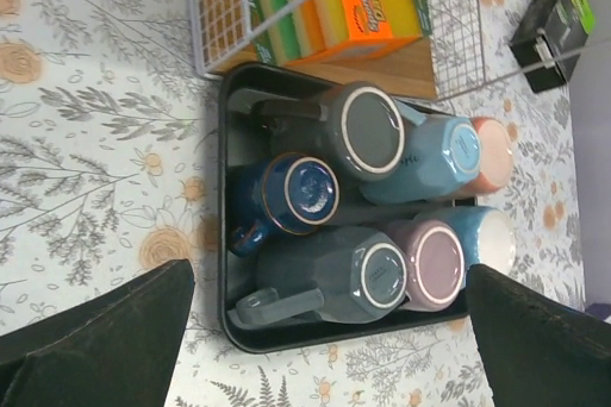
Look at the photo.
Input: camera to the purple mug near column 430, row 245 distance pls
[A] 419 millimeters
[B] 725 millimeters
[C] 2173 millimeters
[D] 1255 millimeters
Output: [A] 419 millimeters
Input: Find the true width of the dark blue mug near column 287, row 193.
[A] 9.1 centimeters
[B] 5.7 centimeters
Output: [B] 5.7 centimeters
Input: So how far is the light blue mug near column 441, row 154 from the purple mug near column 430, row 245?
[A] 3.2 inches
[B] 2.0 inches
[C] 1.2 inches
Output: [A] 3.2 inches
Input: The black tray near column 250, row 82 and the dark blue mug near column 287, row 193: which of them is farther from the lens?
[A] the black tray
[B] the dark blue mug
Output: [A] the black tray
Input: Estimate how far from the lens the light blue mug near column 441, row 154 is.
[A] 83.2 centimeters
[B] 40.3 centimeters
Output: [B] 40.3 centimeters
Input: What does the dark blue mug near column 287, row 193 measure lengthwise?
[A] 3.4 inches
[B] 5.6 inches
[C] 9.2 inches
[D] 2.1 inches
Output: [A] 3.4 inches
